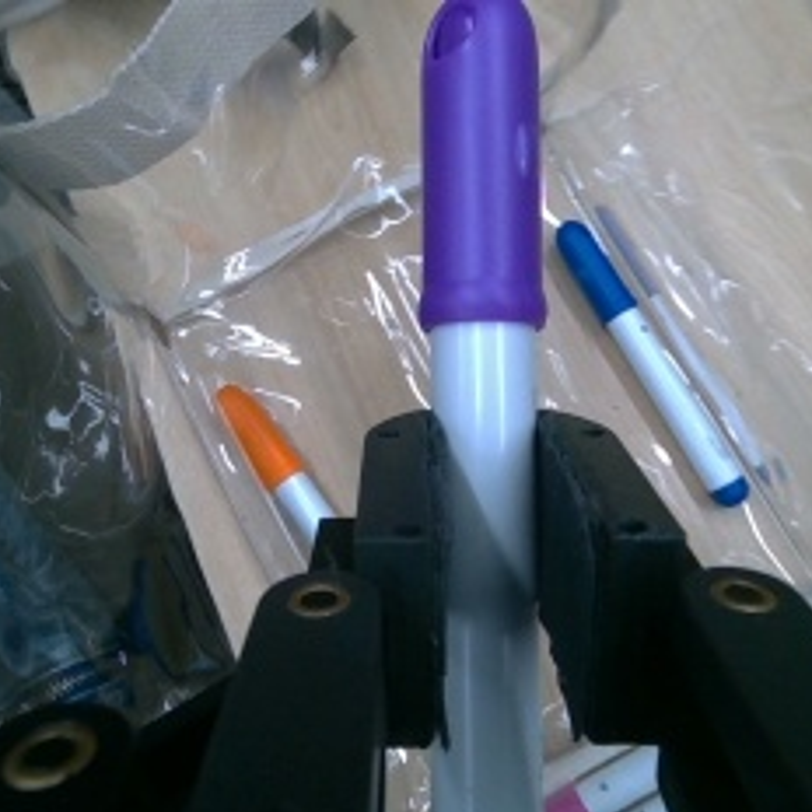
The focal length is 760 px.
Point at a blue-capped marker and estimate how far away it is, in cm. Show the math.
Location: (586, 260)
Endpoints: (564, 222), (738, 501)
Size in the image = √((738 - 564)² + (501 - 222)²) = 329 px
Actual size ≈ 13.4 cm
Depth = focal length · actual size / size in the image = 760 · 13.4 / 329 = 31.0 cm
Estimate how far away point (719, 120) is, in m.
0.348
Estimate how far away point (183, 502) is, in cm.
30.9
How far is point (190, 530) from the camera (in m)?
0.307
